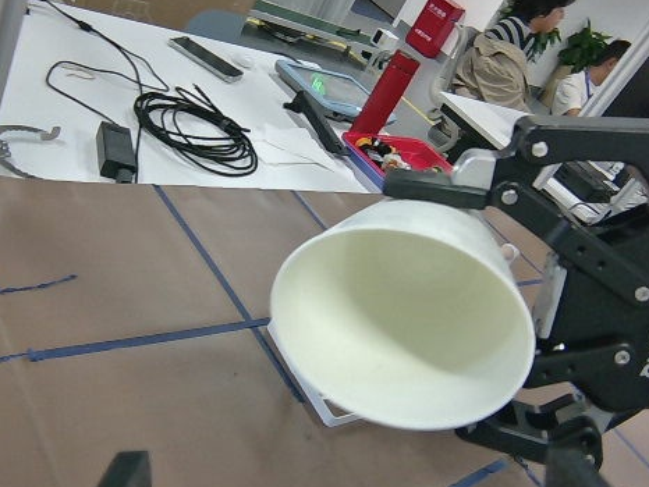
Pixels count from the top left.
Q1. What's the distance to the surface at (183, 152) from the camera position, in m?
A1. The surface at (183, 152) sits about 1.051m away.

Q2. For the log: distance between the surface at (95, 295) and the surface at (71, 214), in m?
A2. Around 0.119m.

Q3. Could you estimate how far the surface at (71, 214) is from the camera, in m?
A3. The surface at (71, 214) sits about 0.679m away.

